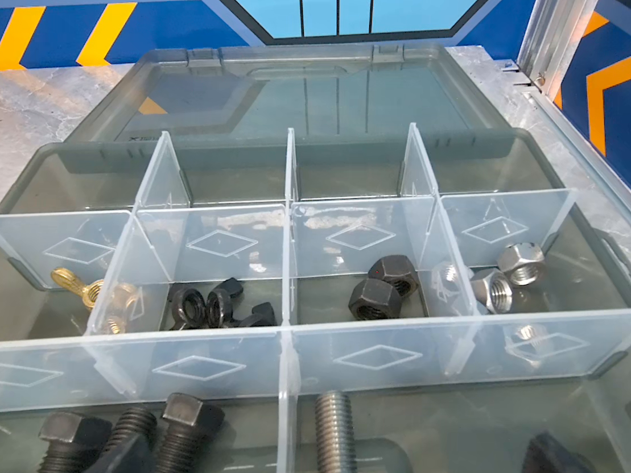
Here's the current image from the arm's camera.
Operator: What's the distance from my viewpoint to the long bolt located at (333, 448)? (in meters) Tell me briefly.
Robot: Depth: 0.153 m.
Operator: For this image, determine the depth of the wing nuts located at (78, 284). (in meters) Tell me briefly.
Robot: 0.213 m, roughly.
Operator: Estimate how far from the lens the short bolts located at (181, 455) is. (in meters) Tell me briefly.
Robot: Looks like 0.155 m.
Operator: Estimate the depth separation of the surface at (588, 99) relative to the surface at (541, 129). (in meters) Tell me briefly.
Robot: About 0.087 m.
